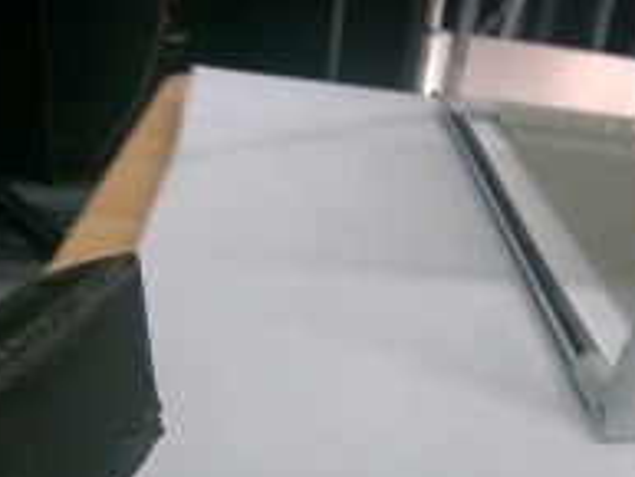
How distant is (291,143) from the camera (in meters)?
0.344

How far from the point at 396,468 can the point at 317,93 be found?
28.3cm

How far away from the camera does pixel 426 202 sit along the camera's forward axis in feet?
0.996

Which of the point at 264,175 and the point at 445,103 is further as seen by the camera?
the point at 445,103

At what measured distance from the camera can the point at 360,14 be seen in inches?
56.46

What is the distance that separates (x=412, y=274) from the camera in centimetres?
25.0

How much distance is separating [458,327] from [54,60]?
1288 millimetres

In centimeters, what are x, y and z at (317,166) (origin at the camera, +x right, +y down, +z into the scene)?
(0.1, -3.2, 32.5)

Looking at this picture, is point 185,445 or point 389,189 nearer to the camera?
point 185,445

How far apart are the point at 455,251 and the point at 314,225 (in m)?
0.055

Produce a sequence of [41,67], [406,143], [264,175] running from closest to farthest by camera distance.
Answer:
[264,175]
[406,143]
[41,67]

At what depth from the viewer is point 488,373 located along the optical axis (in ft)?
0.672

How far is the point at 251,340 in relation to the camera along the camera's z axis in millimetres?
211

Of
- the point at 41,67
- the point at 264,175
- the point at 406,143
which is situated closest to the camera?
the point at 264,175

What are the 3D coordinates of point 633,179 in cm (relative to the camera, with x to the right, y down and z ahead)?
(16.2, -3.1, 34.8)

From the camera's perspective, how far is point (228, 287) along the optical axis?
0.766 ft

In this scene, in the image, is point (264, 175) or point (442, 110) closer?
point (264, 175)

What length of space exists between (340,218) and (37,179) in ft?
4.158

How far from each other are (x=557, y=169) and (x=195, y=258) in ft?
0.640

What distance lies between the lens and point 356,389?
0.195m

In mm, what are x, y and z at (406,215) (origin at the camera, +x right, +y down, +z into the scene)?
(37, -9, 291)

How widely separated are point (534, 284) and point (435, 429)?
8.4 cm

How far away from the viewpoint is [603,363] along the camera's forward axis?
0.197 metres
